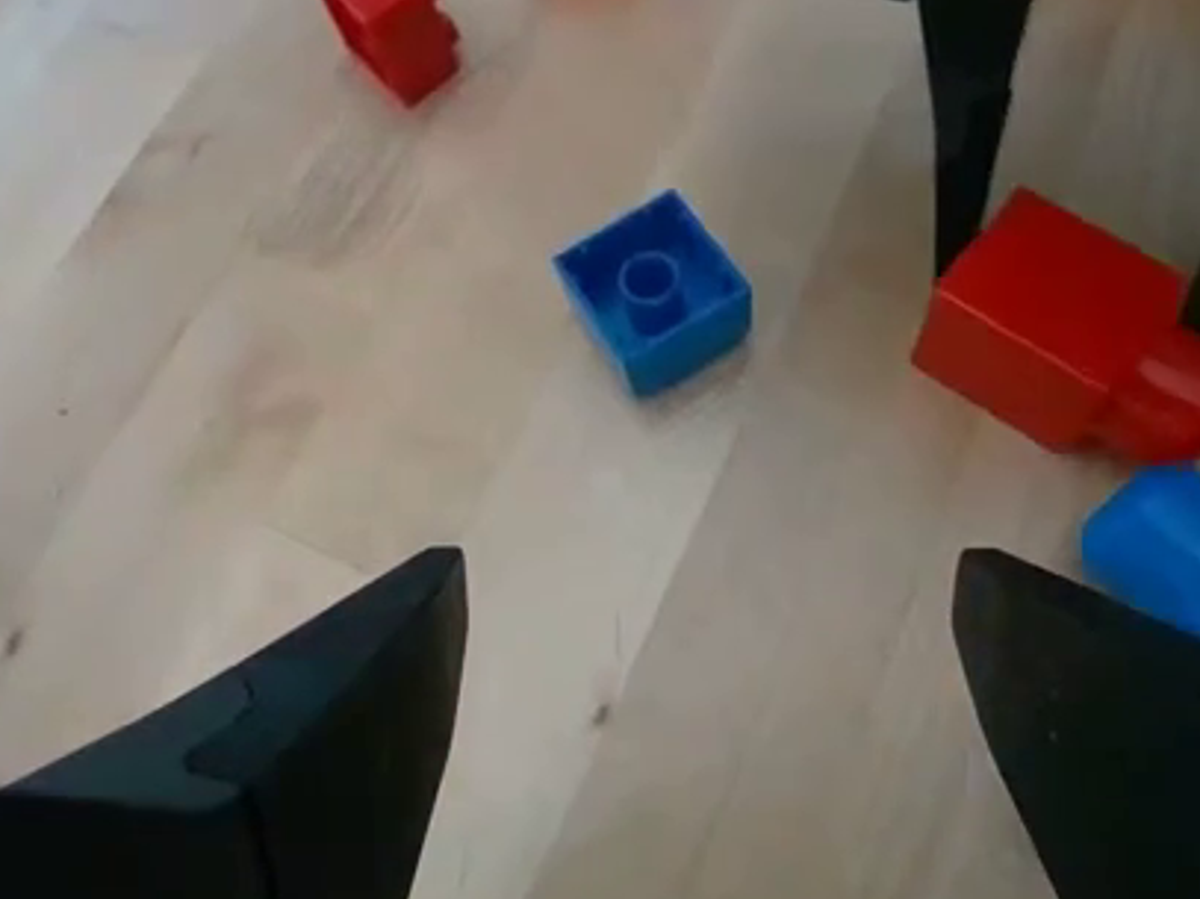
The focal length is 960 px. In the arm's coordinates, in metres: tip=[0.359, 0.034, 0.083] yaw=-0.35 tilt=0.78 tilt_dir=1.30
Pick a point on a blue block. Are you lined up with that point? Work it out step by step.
Blue block: at (653, 281)
Going straight down, the gripper lands at: (710, 718)
Offset right in the image: about -0.009 m
Offset up in the image: about 0.091 m
Image right, in the arm's axes = (cos(yaw), sin(yaw)) = (cos(-0.35), sin(-0.35)) = (0.939, -0.343)
Image up, in the arm's axes = (-sin(yaw), cos(yaw)) = (0.343, 0.939)
Move = offset right * image right + offset up * image up = -0.009 * (0.939, -0.343) + 0.091 * (0.343, 0.939) = (0.023, 0.089) m
New position = tip + move = (0.359, 0.034) + (0.023, 0.089) = (0.382, 0.123) m
Length of the move = sqrt(0.023^2 + 0.089^2) = 0.092 m
Lined up (within 0.02 m)? 0.092 >= 0.02, so no
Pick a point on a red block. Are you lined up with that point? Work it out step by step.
Red block: at (1059, 343)
Going straight down, the gripper lands at: (710, 718)
Offset right in the image: about 0.069 m
Offset up in the image: about 0.062 m
Image right, in the arm's axes = (cos(yaw), sin(yaw)) = (cos(-0.35), sin(-0.35)) = (0.939, -0.343)
Image up, in the arm's axes = (-sin(yaw), cos(yaw)) = (0.343, 0.939)
Move = offset right * image right + offset up * image up = 0.069 * (0.939, -0.343) + 0.062 * (0.343, 0.939) = (0.086, 0.035) m
New position = tip + move = (0.359, 0.034) + (0.086, 0.035) = (0.445, 0.069) m
Length of the move = sqrt(0.086^2 + 0.035^2) = 0.093 m
Lined up (within 0.02 m)? 0.093 >= 0.02, so no
